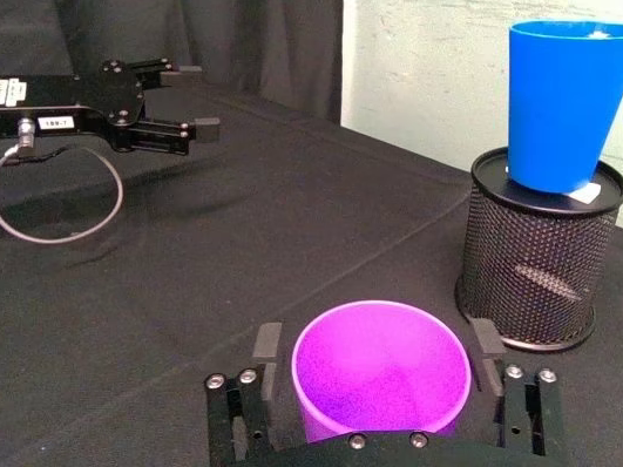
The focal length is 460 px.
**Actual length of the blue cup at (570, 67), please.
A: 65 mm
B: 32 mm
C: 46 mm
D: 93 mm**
D

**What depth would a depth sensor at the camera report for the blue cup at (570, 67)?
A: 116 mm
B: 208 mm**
B

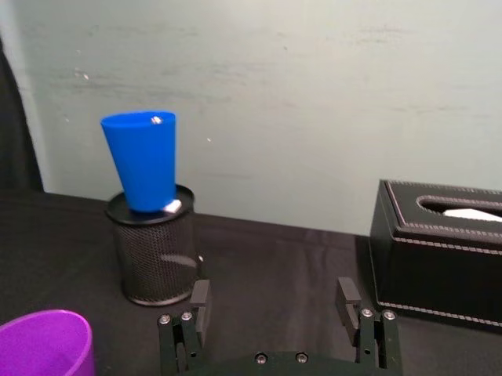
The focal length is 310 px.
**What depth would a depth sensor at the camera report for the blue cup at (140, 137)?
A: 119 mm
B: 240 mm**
B

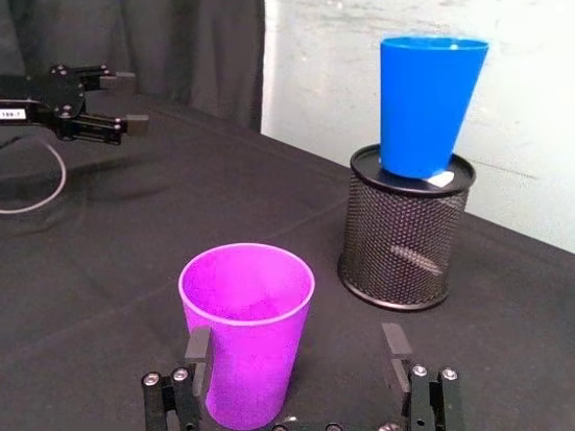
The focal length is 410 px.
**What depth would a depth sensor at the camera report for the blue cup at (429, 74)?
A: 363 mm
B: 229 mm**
B

